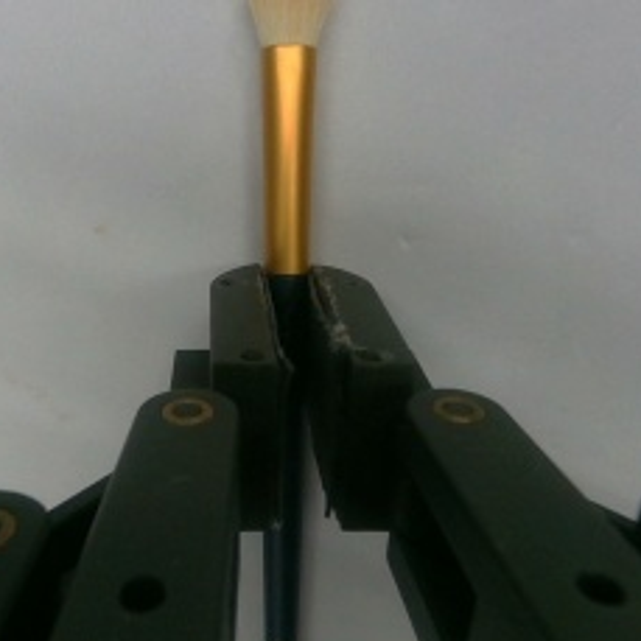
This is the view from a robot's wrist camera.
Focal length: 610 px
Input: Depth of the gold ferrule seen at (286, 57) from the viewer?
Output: About 9.1 centimeters
